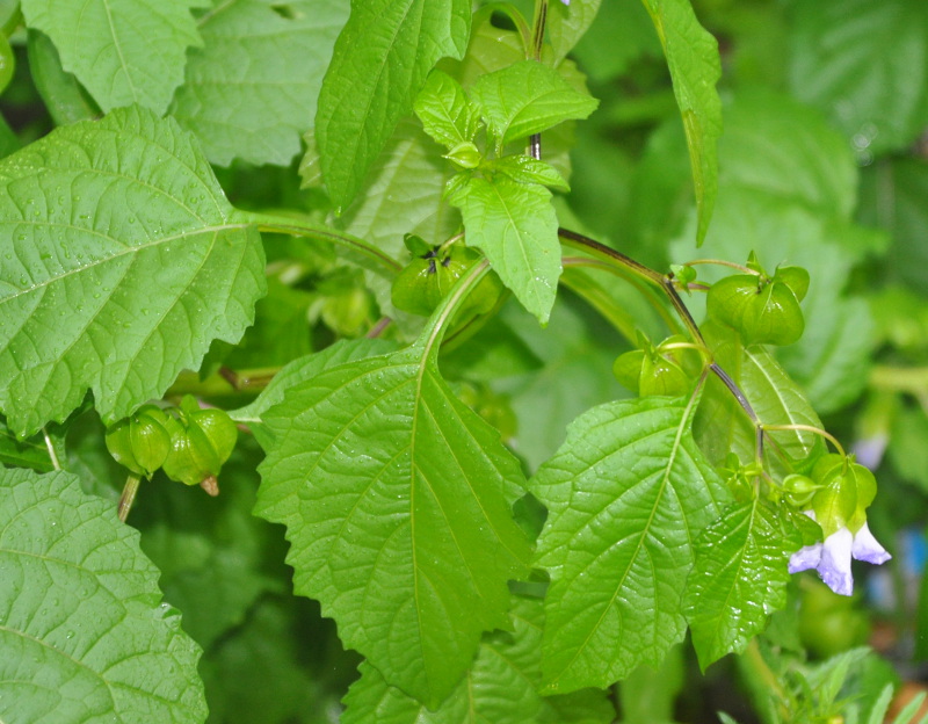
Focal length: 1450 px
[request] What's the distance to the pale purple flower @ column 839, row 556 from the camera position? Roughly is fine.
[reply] 368 millimeters
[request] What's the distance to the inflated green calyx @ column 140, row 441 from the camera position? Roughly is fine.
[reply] 380 millimeters
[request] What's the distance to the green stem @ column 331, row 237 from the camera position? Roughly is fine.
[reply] 405 millimeters
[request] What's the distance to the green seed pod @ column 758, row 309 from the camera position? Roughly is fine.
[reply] 377 millimeters
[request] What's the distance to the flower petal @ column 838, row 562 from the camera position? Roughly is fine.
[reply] 368 millimeters
